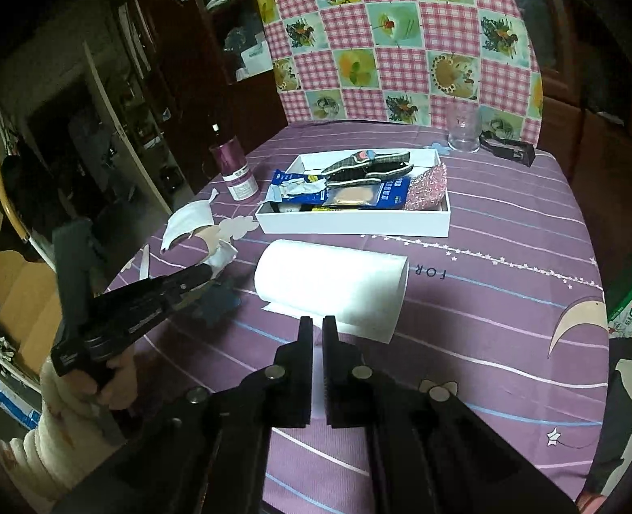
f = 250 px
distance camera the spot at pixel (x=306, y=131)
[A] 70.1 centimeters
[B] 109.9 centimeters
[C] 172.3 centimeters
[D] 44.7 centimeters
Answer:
[A] 70.1 centimeters
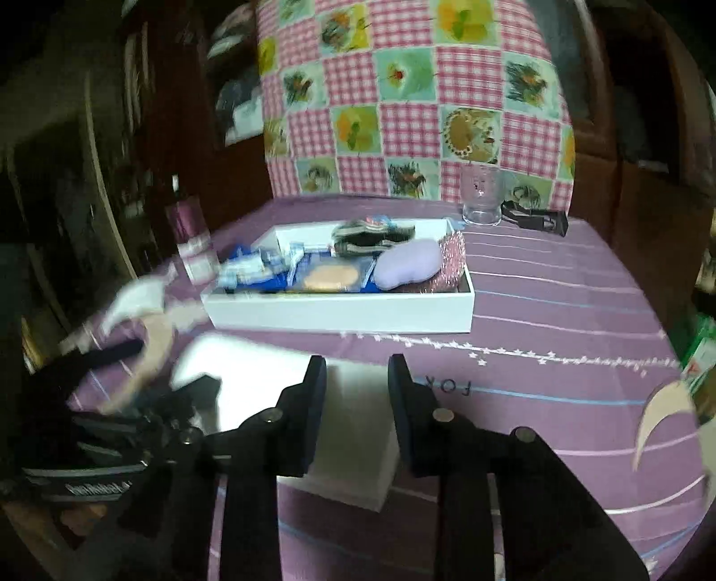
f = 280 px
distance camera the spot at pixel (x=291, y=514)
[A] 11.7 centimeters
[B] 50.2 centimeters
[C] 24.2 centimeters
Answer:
[A] 11.7 centimeters
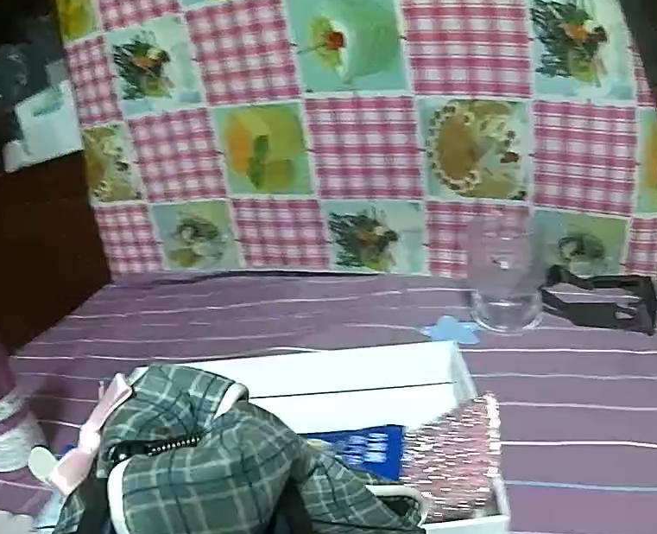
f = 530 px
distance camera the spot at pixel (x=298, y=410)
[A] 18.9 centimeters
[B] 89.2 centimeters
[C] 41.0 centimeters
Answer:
[C] 41.0 centimeters
